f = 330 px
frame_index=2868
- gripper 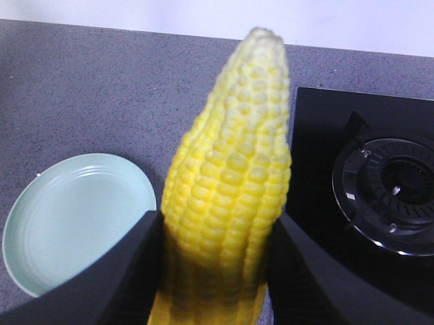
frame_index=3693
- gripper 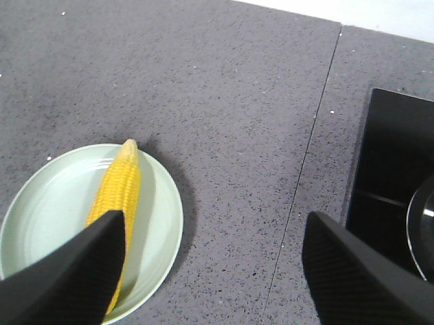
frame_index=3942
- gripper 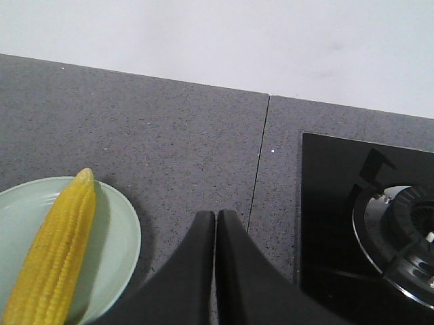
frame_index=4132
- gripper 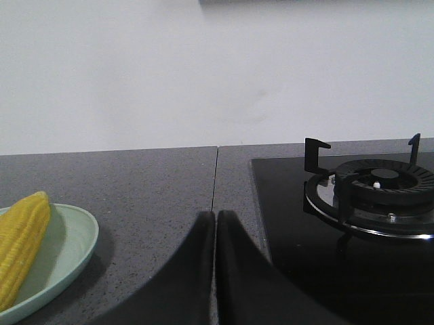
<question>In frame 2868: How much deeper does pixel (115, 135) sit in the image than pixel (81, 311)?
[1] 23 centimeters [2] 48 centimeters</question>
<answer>[2]</answer>
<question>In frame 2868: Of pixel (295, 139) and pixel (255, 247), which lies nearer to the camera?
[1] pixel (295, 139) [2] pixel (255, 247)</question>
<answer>[2]</answer>
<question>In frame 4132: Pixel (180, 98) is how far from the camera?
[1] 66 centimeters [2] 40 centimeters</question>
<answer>[1]</answer>
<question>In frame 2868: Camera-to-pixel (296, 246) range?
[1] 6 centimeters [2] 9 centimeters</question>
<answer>[2]</answer>
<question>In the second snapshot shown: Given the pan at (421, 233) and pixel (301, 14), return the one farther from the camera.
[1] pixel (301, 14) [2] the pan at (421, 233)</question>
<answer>[1]</answer>
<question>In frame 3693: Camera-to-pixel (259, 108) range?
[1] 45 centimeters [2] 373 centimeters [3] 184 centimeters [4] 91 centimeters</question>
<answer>[1]</answer>
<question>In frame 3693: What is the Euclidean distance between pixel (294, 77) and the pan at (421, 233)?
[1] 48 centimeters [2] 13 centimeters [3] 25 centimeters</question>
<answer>[3]</answer>
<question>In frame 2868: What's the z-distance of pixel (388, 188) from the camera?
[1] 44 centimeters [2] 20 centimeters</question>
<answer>[1]</answer>
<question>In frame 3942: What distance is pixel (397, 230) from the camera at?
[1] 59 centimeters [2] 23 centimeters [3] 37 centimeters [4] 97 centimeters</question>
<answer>[3]</answer>
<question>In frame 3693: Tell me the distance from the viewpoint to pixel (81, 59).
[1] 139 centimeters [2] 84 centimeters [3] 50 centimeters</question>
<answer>[3]</answer>
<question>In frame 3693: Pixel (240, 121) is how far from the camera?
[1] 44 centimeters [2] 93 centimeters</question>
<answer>[1]</answer>
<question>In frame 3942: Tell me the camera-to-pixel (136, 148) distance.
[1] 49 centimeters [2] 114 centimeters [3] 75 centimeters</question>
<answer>[1]</answer>
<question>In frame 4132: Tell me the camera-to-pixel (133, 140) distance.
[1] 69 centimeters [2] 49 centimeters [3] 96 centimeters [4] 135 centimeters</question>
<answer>[1]</answer>
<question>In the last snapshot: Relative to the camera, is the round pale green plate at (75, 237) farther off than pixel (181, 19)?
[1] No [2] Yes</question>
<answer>[1]</answer>
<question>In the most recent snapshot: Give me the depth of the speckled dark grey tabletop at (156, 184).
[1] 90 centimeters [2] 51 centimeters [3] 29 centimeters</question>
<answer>[2]</answer>
